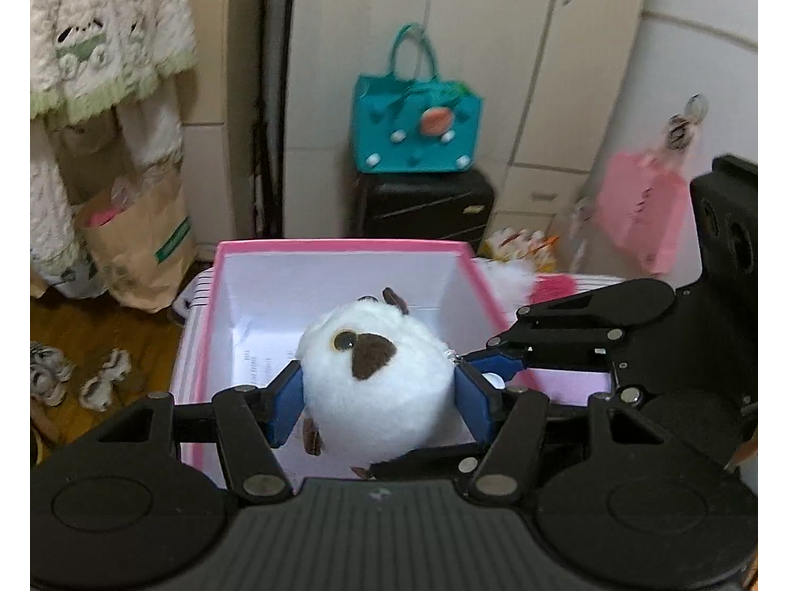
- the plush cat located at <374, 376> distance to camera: 0.14 metres
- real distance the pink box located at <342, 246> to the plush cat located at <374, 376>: 0.19 metres
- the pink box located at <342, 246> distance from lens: 0.31 metres
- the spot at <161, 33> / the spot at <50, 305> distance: 1.04 metres
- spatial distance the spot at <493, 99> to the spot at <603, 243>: 0.59 metres
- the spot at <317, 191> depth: 1.10 metres
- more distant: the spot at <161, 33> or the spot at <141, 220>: the spot at <141, 220>
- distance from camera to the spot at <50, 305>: 1.04 metres
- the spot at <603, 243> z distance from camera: 1.17 metres
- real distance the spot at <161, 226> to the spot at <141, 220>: 0.07 metres
